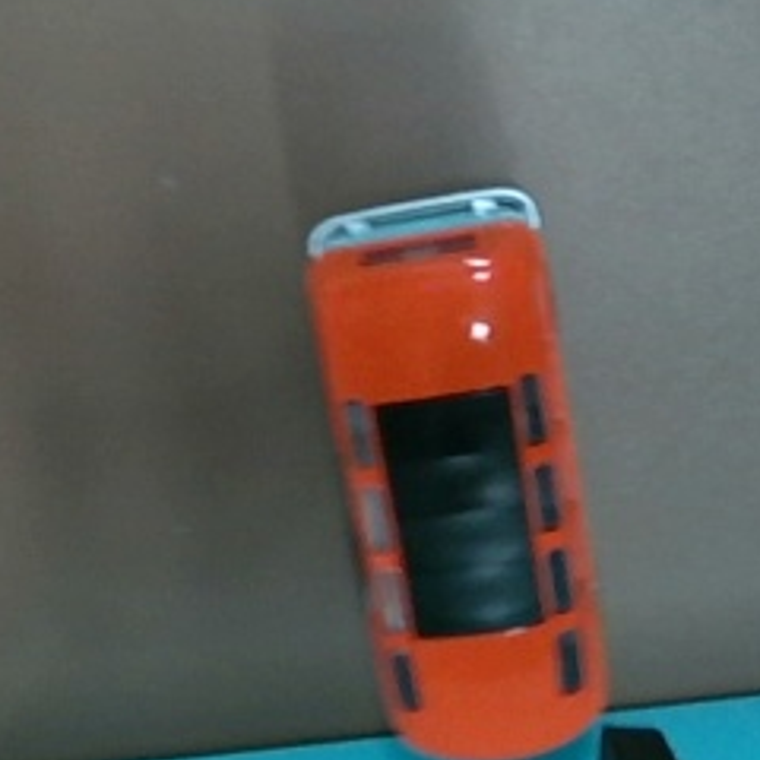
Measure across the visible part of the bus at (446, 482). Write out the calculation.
True size ≈ 4.8 cm
Edge pixels: (347, 498), (575, 462)
Apparent size = √((575 − 347)² + (498 − 462)²) = 231 px
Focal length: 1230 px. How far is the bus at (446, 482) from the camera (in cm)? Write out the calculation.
Distance from the camera = focal length × true size / apparent size = 1230 × 4.8 / 231 = 25.6 cm
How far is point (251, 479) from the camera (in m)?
0.304
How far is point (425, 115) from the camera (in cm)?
28.2
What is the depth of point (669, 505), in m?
0.296
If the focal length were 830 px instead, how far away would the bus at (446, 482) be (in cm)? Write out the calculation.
Distance from the camera = focal length × true size / apparent size = 830 × 4.8 / 231 = 17.2 cm
